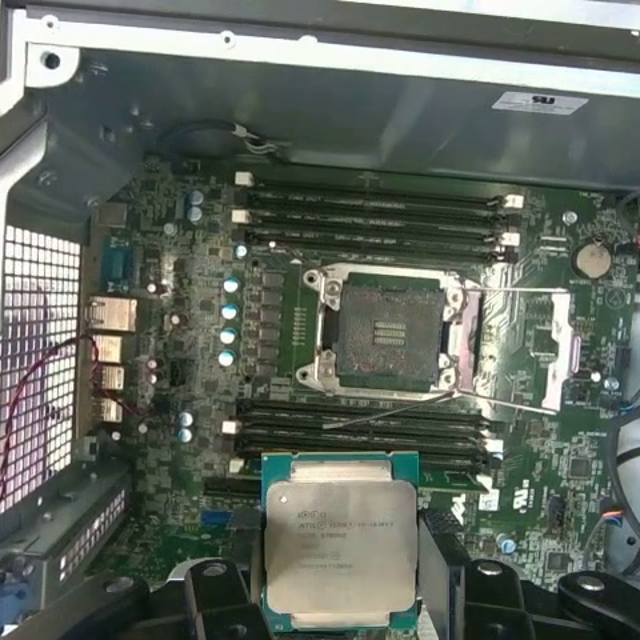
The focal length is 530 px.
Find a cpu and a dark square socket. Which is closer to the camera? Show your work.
Cpu: at (338, 547), depth ≈ 14.4 cm
Dark square socket: at (390, 332), depth ≈ 30.5 cm
Depths: 14.4 < 30.5
Closer to the camera: cpu
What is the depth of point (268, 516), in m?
0.14
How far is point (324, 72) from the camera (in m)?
0.16
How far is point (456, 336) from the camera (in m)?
0.30
